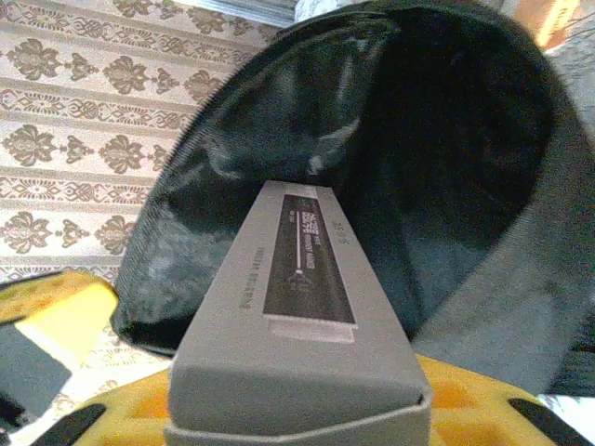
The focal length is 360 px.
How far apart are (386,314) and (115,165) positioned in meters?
0.661

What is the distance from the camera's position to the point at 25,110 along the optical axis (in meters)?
0.581

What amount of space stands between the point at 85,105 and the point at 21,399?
575 mm

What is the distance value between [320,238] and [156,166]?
0.611 metres

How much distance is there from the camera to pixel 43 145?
589 millimetres

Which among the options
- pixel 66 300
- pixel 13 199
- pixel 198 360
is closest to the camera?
pixel 198 360

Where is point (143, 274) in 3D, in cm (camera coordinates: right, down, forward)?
(-7.9, 2.6, 18.3)

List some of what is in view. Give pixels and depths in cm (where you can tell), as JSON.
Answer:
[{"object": "bag", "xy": [437, 139]}, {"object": "box", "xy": [297, 308], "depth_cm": 7.1}]

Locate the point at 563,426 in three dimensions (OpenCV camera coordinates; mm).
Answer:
(40, 31, 55)

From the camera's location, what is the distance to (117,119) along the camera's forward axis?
632 millimetres

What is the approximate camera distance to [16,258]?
0.571 m

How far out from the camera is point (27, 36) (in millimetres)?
584

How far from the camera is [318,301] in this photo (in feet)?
0.245

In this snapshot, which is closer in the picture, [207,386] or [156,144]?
[207,386]

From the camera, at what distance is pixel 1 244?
56.5 cm

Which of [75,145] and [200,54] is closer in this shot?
[75,145]

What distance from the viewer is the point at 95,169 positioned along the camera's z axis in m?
0.617

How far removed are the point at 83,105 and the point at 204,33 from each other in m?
0.260
